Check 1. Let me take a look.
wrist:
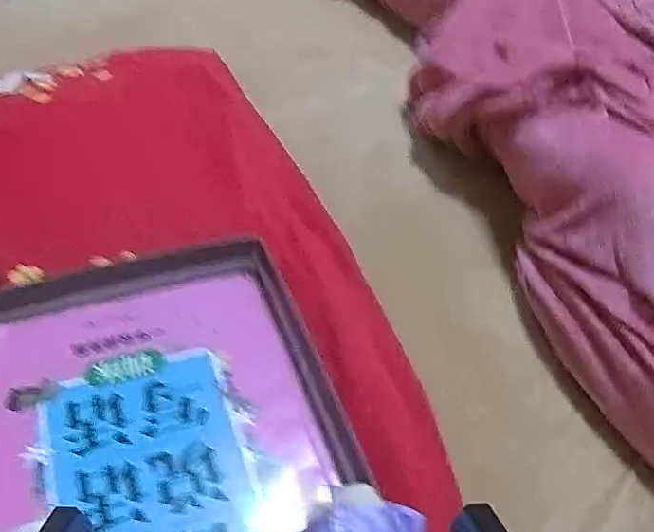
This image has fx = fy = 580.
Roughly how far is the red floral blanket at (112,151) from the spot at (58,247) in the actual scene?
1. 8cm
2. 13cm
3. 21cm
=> 2.
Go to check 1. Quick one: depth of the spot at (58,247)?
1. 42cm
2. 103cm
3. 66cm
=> 1.
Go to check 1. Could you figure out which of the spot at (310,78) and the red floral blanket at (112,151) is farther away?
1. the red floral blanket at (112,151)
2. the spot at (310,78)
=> 2.
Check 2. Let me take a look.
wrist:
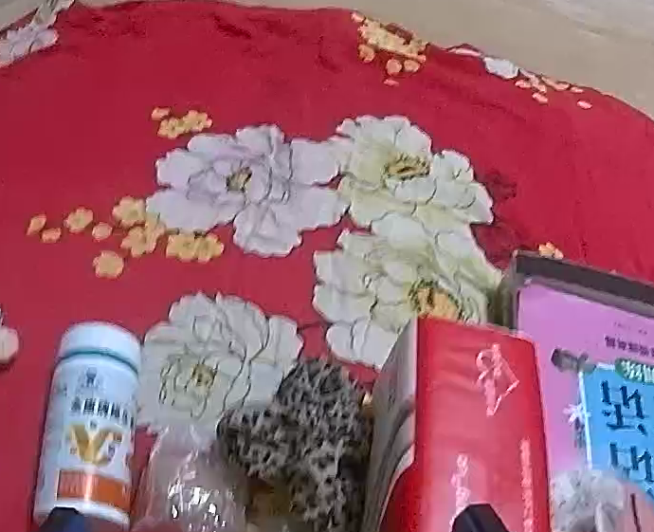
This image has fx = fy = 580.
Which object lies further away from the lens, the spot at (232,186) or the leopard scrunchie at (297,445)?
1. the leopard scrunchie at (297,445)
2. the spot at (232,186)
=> 2.
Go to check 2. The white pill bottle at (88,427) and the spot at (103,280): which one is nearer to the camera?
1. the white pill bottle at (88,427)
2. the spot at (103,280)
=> 1.
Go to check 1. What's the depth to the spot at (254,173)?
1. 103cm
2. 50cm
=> 2.
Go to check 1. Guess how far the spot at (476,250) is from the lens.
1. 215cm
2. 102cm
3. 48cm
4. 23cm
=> 3.
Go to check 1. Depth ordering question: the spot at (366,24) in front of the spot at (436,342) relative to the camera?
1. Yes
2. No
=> 2.
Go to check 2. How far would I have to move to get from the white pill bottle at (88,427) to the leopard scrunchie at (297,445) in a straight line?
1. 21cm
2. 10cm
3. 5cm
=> 2.
